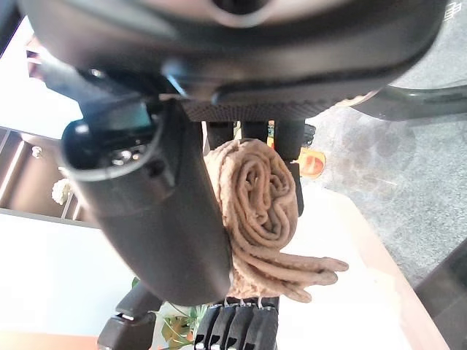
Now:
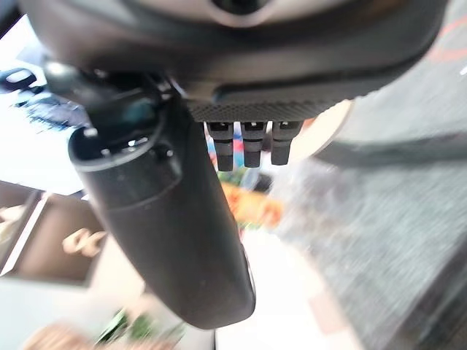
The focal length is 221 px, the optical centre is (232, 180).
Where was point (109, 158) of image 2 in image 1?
moved
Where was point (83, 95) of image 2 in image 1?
on the gripper
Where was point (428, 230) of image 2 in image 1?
out of view
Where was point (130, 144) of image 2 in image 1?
moved
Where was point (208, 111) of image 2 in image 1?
on the gripper
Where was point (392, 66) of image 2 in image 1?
on the gripper
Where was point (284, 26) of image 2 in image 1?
on the gripper
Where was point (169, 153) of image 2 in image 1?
on the gripper
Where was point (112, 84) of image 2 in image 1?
on the gripper
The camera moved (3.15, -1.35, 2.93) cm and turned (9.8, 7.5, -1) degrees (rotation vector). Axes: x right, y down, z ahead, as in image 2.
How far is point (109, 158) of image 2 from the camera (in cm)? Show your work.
In image 1: it moved, so can't triangulate
Estimated depth ~ 5.6 cm
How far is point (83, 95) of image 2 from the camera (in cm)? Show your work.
In image 1: it moves with the camera, so can't triangulate
Estimated depth ~ 5.2 cm
